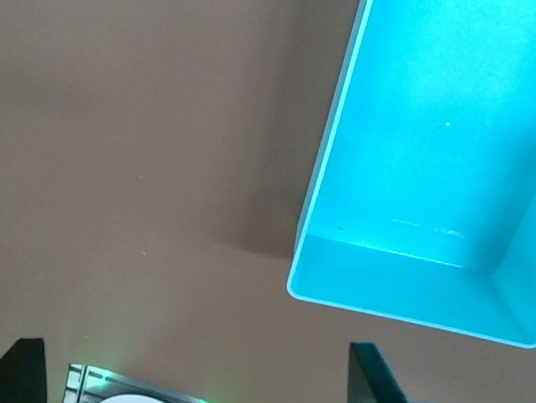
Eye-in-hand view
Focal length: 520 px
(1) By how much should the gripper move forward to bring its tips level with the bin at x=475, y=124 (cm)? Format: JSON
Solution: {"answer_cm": 33.6}
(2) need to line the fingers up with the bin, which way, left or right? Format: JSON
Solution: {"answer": "right"}
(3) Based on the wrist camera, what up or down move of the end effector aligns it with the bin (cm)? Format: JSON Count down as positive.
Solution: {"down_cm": -6.0}
